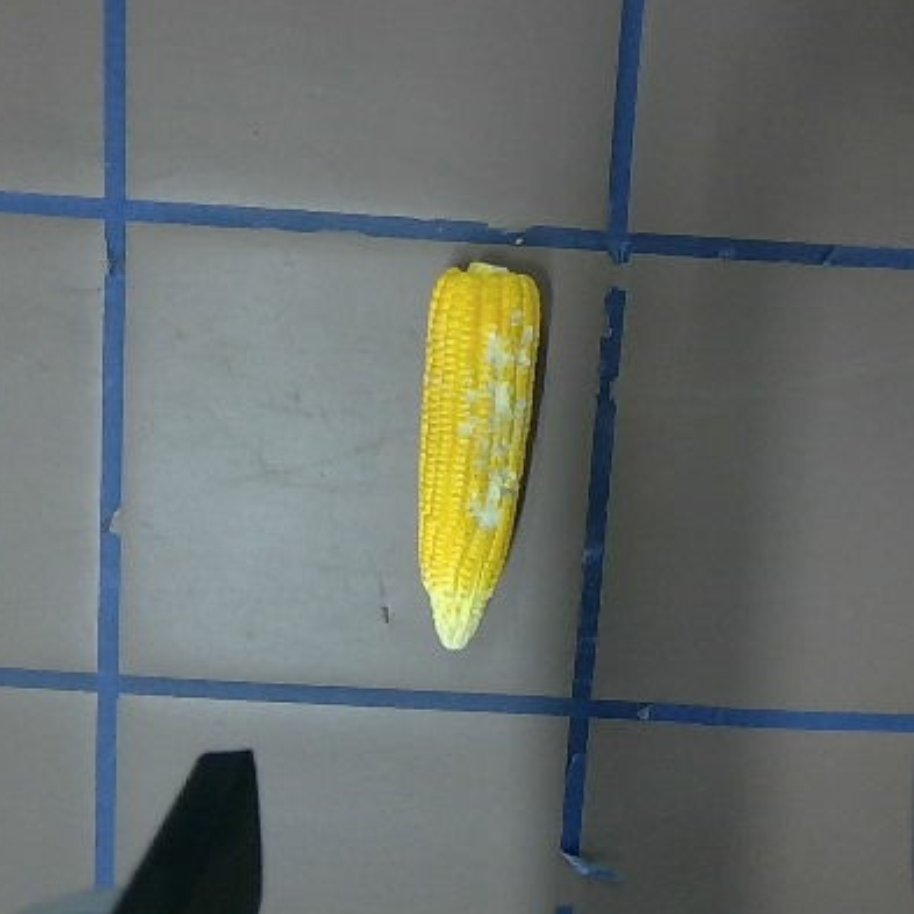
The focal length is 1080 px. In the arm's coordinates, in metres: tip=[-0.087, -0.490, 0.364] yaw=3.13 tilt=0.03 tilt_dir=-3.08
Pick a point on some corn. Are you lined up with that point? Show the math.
Corn: at (484, 305)
Spot straight below the gripper: (504, 433)
Gap right in the image ≈ -0.008 m
Gap up in the image ≈ 0.058 m
Image right, in the arm's axes = (cos(yaw), sin(yaw)) = (cos(3.13), sin(3.13)) = (-1.000, 0.012)
Image up, in the arm's axes = (-sin(yaw), cos(yaw)) = (-0.012, -1.000)
Move = gap right × image right + gap up × image up = -0.008 × (-1.000, 0.012) + 0.058 × (-0.012, -1.000) = (0.007, -0.058) m
New position = tip + move = (-0.087, -0.490) + (0.007, -0.058) = (-0.080, -0.548) m
Length of the move = √(0.007² + (-0.058)²) = 0.058 m
Lined up (within 0.02 m)? 0.058 ≥ 0.02, so no
